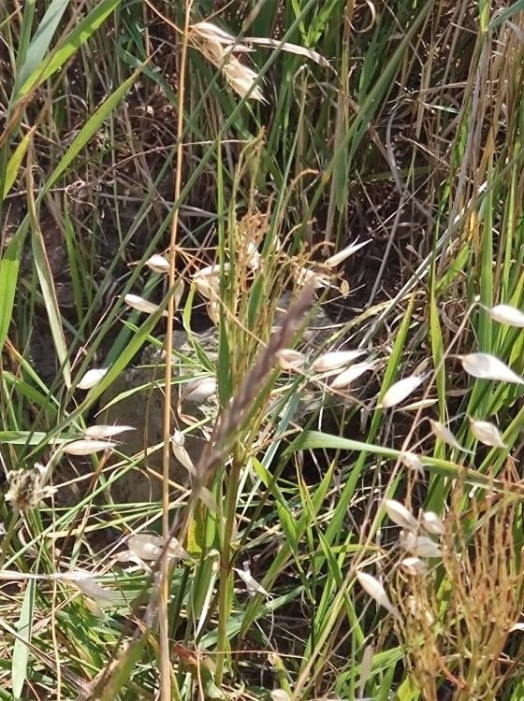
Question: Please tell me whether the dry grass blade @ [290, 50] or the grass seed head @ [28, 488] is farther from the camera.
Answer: the dry grass blade

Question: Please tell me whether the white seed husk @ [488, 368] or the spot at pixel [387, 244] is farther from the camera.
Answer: the spot at pixel [387, 244]

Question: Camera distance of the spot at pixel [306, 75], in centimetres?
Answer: ~72.9 cm

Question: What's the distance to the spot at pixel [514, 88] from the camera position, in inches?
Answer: ~25.0 in

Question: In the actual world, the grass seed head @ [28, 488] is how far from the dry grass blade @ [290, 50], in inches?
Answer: ~8.9 in

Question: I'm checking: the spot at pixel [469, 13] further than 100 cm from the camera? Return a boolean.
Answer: false

